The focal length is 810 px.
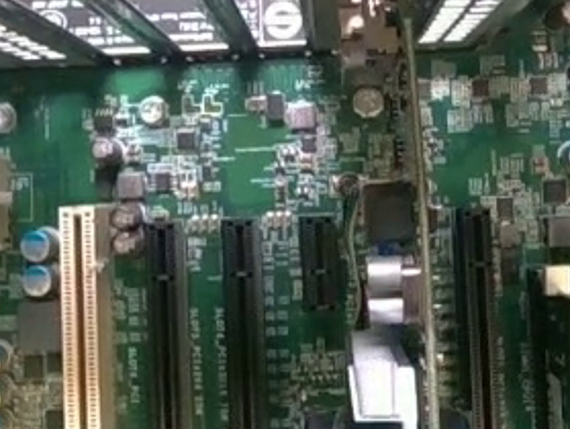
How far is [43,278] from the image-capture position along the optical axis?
21.7 cm

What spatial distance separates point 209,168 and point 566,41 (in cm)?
10.4

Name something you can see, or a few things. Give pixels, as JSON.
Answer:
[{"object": "gpu", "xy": [391, 250]}]

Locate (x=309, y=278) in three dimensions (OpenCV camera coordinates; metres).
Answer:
(0.007, 0.016, 0.214)

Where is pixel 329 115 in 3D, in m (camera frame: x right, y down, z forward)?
(0.012, -0.027, 0.219)

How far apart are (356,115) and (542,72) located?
0.172 feet

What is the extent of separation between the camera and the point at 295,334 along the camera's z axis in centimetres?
22.1

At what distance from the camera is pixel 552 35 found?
0.702 ft

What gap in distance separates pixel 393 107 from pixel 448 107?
0.049ft

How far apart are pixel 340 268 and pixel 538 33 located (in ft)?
0.276

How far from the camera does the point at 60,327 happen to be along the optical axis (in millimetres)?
220

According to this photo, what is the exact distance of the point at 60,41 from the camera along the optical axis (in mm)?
189

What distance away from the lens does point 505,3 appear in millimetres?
161

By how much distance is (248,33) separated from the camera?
0.194 meters

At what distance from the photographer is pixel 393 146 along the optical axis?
8.58 inches
